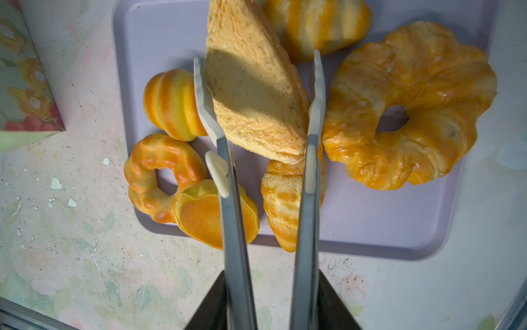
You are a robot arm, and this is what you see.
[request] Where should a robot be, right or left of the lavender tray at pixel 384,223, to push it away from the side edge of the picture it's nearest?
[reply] right
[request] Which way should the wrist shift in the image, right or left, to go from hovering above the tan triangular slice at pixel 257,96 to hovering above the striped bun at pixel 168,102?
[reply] left
